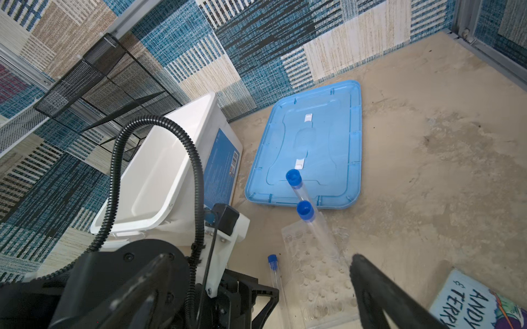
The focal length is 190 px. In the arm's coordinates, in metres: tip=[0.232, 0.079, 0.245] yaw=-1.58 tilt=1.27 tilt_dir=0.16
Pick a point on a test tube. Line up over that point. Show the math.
Test tube: at (273, 261)
Going straight down, the gripper lands at: (344, 317)
Offset right in the image ≈ -0.093 m
Offset up in the image ≈ 0.076 m
Image right, in the arm's axes = (cos(yaw), sin(yaw)) = (cos(-1.58), sin(-1.58)) = (-0.009, -1.000)
Image up, in the arm's axes = (-sin(yaw), cos(yaw)) = (1.000, -0.009)
Move = offset right × image right + offset up × image up = -0.093 × (-0.009, -1.000) + 0.076 × (1.000, -0.009) = (0.077, 0.092) m
New position = tip + move = (0.232, 0.079) + (0.077, 0.092) = (0.309, 0.171) m
Distance to move = √(0.077² + 0.092²) = 0.120 m
Lined up before moving (within 0.02 m)? 0.120 ≥ 0.02, so no
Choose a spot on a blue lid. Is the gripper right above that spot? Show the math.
Blue lid: at (311, 137)
Going straight down, the gripper lands at: (344, 317)
Offset right in the image ≈ 0.025 m, after correcting for the viewing angle (in raw pixels, the point is left of the landing spot)
Offset up in the image ≈ 0.316 m
Image right, in the arm's axes = (cos(yaw), sin(yaw)) = (cos(-1.58), sin(-1.58)) = (-0.009, -1.000)
Image up, in the arm's axes = (-sin(yaw), cos(yaw)) = (1.000, -0.009)
Move = offset right × image right + offset up × image up = 0.025 × (-0.009, -1.000) + 0.316 × (1.000, -0.009) = (0.316, -0.028) m
New position = tip + move = (0.232, 0.079) + (0.316, -0.028) = (0.548, 0.051) m
Distance to move = √(0.316² + (-0.028)²) = 0.317 m
Lined up (within 0.02 m)? 0.317 ≥ 0.02, so no
